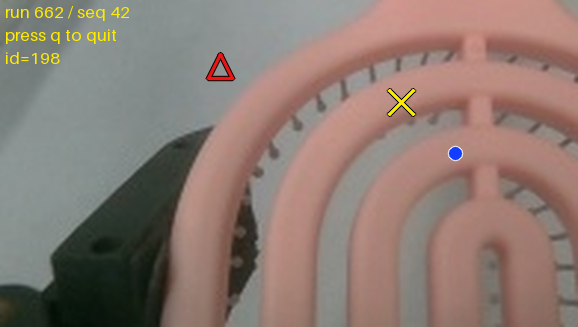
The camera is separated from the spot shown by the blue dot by 7 centimeters.
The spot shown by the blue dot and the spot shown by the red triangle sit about 15 centimeters from each other.
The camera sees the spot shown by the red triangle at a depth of 21 centimeters.
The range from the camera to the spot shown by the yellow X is 7 centimeters.
